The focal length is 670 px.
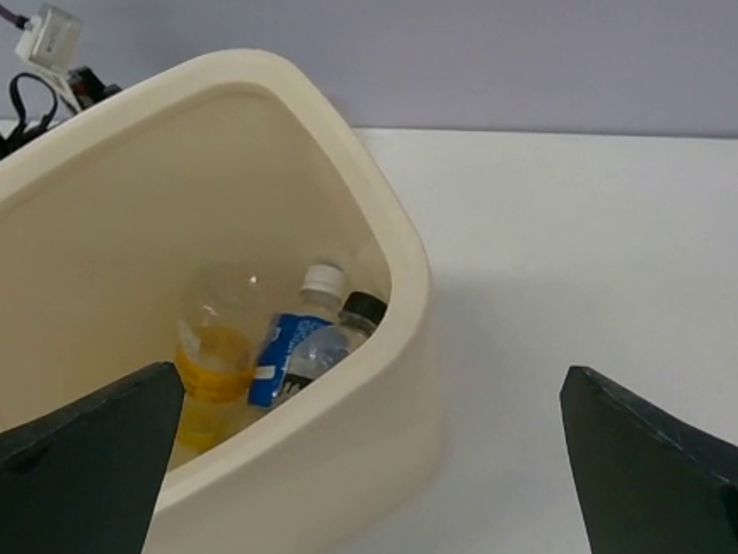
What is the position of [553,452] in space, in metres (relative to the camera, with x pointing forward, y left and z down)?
(0.483, -0.135, 0.129)

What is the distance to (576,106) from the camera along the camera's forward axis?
1.936ft

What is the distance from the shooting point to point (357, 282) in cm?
49.8

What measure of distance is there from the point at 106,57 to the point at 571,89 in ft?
1.400

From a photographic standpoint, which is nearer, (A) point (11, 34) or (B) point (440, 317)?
(B) point (440, 317)

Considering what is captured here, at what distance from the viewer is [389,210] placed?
28.6cm

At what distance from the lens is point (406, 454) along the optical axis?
383 mm

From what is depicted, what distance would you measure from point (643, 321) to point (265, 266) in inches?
11.69

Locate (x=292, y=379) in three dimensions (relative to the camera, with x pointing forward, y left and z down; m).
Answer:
(0.425, 0.048, 0.065)

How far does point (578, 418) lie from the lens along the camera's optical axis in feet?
0.439

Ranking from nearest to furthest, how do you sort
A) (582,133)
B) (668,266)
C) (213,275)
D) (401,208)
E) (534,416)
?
(401,208) < (213,275) < (534,416) < (668,266) < (582,133)

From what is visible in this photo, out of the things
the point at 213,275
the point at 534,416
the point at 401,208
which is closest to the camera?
the point at 401,208

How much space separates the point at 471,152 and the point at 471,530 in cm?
33.9

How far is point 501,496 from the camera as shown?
1.556 ft

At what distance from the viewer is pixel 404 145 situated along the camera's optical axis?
0.645 metres

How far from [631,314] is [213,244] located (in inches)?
12.80

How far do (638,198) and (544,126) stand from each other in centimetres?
11.0

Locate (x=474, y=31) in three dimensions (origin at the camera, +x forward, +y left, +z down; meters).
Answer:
(0.538, -0.085, -0.197)

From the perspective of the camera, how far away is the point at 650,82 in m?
0.552

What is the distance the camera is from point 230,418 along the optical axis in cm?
48.8

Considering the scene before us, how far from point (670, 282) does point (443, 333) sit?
0.188 metres

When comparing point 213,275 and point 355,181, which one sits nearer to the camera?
point 355,181

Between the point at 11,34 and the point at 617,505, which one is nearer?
the point at 617,505
